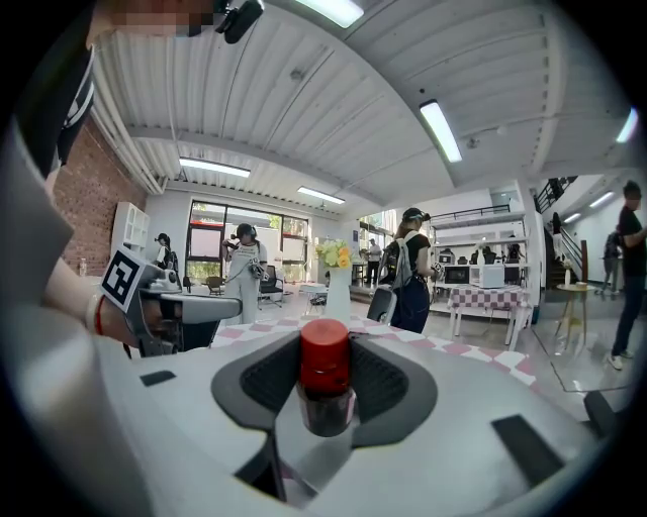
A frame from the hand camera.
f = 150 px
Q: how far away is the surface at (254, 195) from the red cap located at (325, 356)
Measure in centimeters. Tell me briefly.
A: From the red cap located at (325, 356) to the surface at (254, 195) it is 453 centimeters.
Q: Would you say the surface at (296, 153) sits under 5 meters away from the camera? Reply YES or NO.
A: YES
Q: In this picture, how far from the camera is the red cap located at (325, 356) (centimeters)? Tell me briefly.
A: Along the camera's viewing axis, the red cap located at (325, 356) is 8 centimeters out.
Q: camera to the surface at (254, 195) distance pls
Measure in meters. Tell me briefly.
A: In this image, the depth of the surface at (254, 195) is roughly 3.82 meters.
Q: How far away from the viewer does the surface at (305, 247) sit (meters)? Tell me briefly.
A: Looking through the camera, the surface at (305, 247) is about 4.91 meters away.
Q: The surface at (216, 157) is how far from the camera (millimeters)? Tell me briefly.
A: The range from the camera to the surface at (216, 157) is 2183 millimeters.
